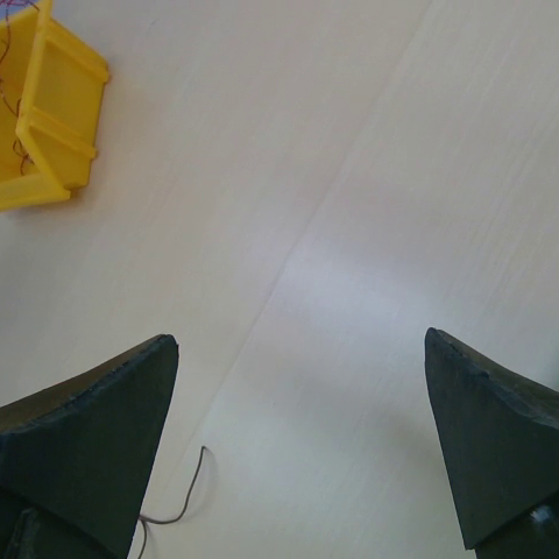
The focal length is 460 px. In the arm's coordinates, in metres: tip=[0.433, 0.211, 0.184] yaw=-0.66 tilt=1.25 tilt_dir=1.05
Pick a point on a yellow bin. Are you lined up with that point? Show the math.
Yellow bin: pixel (50, 70)
Where the gripper would land if lowered vertically: (407, 390)
Offset right in the image ≈ -0.281 m
Offset up in the image ≈ 0.290 m
Image right, in the arm's axes = (cos(yaw), sin(yaw)) = (cos(-0.66), sin(-0.66)) = (0.790, -0.613)
Image up, in the arm's axes = (-sin(yaw), cos(yaw)) = (0.613, 0.790)
Move = offset right × image right + offset up × image up = -0.281 × (0.790, -0.613) + 0.290 × (0.613, 0.790) = (-0.044, 0.401) m
Goal = tip + move = (0.433, 0.211) + (-0.044, 0.401) = (0.389, 0.612) m
Length of the move = √((-0.044)² + 0.401²) = 0.403 m
Lined up (within 0.02 m)? 0.403 ≥ 0.02, so no
